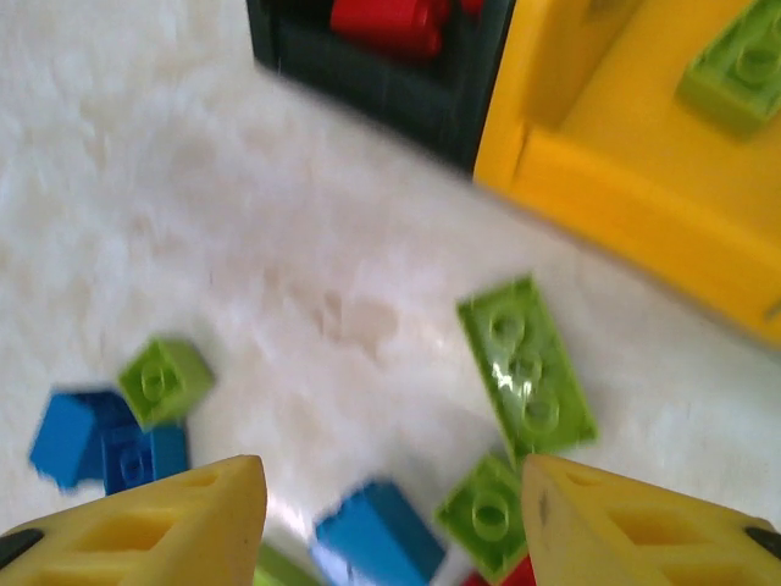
Please indicate whether the gripper jaws are to the right or left of the single lime brick @ [738, 73] in the image. Left.
right or left: where does the orange bin @ [610, 208] have to go to get to the single lime brick @ [738, 73]? Right.
Judging by the image, which way, down or up, should the orange bin @ [610, 208] go to reach the single lime brick @ [738, 73]? Up.
would the gripper's fingertips end up beyond the single lime brick @ [738, 73] after going 0.23 m forward? (yes/no) Yes.
